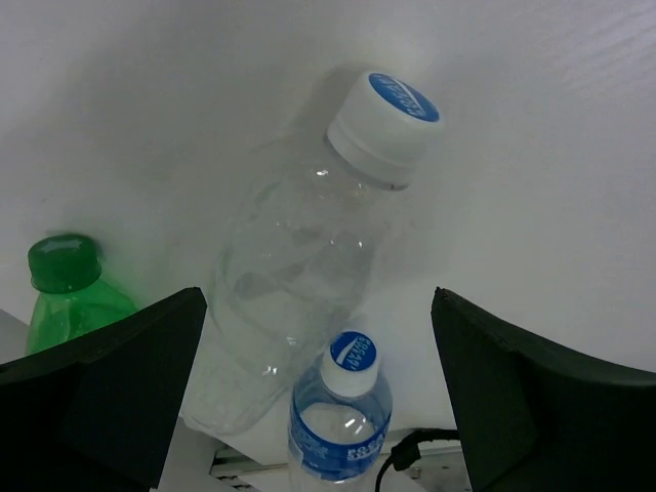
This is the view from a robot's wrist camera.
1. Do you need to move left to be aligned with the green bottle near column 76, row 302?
yes
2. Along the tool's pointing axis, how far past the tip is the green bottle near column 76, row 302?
approx. 3.6 centimetres
